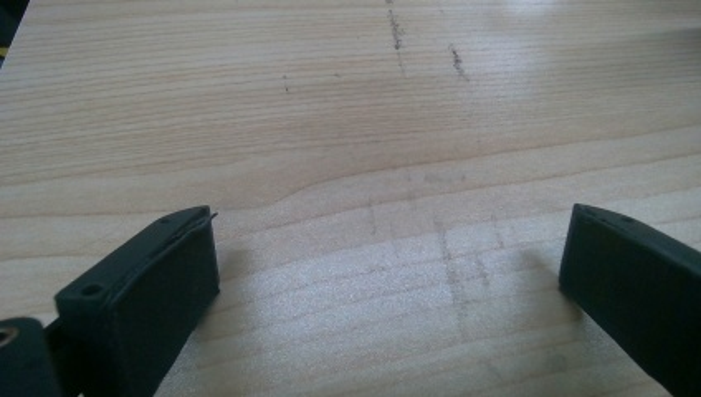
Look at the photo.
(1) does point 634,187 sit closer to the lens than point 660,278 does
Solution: no
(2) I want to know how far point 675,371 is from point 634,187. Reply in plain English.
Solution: Best guess: 7.3 cm.
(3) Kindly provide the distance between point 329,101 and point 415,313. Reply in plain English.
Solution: Around 8.0 cm, point to point.
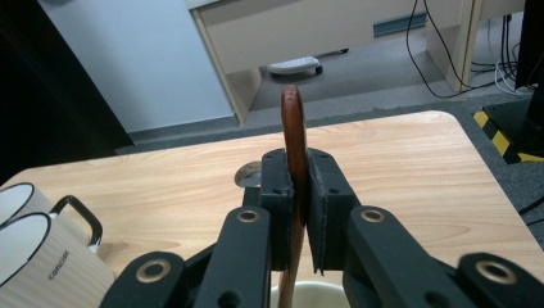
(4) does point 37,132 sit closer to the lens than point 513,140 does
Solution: no
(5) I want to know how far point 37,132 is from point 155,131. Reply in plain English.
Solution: Best guess: 59.1 cm.
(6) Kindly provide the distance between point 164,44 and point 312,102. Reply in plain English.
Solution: Around 85.3 cm, point to point.
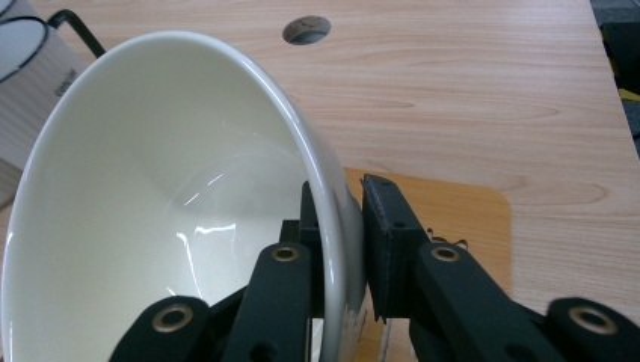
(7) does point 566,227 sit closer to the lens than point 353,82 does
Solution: yes
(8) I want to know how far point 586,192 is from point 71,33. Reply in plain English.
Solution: Best guess: 55.3 cm.
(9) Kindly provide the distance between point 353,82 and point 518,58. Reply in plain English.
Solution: Around 13.2 cm, point to point.
